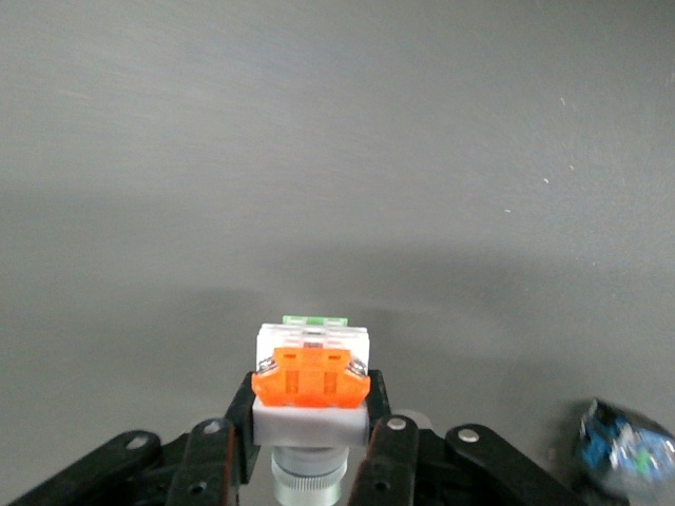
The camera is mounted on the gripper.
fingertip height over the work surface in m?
0.06
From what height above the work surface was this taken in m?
0.21
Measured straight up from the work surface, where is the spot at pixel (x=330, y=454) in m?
0.09
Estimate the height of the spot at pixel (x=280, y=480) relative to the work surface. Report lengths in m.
0.09
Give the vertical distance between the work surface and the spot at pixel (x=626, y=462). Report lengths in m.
0.03
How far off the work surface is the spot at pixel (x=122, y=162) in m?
0.00
